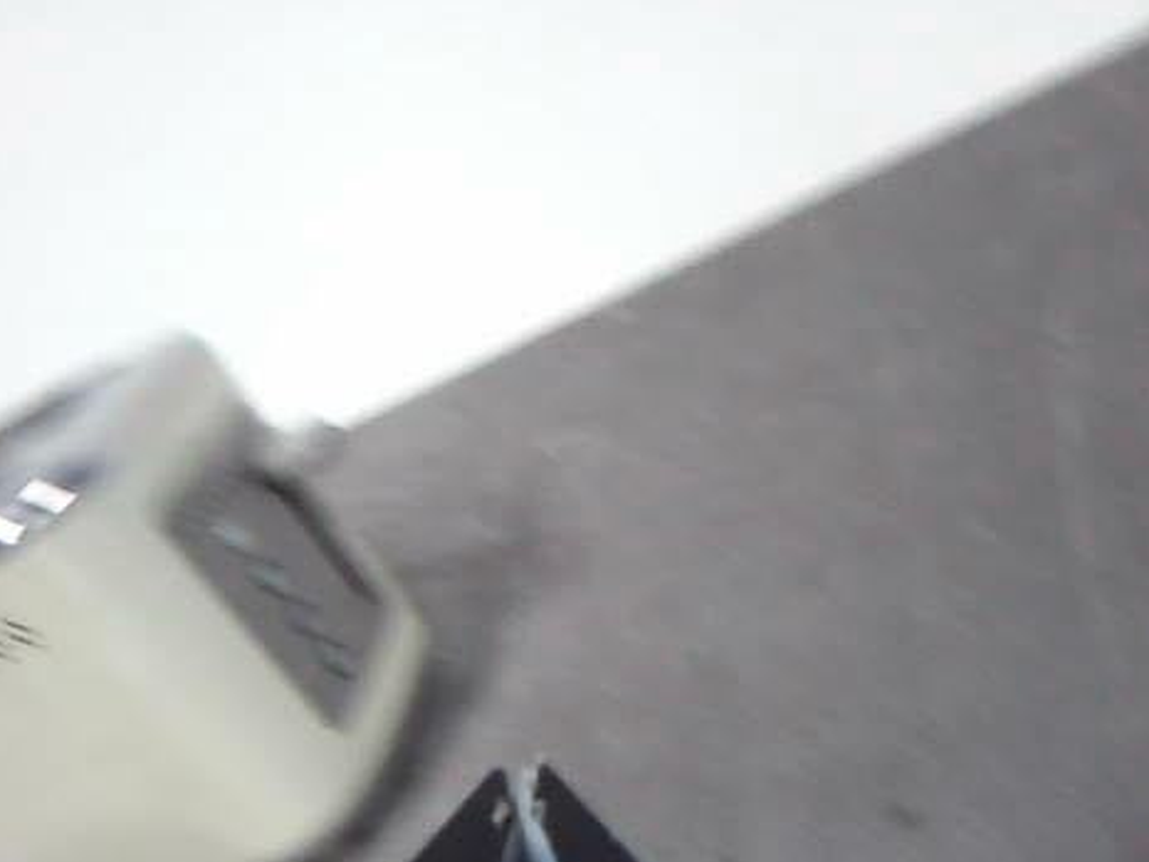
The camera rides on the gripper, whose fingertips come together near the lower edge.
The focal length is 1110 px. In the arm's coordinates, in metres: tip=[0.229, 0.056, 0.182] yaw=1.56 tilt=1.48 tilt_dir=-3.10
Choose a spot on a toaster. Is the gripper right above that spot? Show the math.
Toaster: pixel (85, 673)
Spot straight below the gripper: below the image
Gap right in the image: about -0.181 m
Gap up in the image: about 0.220 m
Image right, in the arm's axes = (cos(yaw), sin(yaw)) = (cos(1.56), sin(1.56)) = (0.011, 1.000)
Image up, in the arm's axes = (-sin(yaw), cos(yaw)) = (-1.000, 0.011)
Move = gap right * image right + gap up * image up = -0.181 * (0.011, 1.000) + 0.220 * (-1.000, 0.011) = (-0.222, -0.179) m
Target = tip + move = (0.229, 0.056) + (-0.222, -0.179) = (0.007, -0.123) m
Distance to move = sqrt((-0.222)^2 + (-0.179)^2) = 0.285 m
Lined up (within 0.02 m)? 0.285 >= 0.02, so no
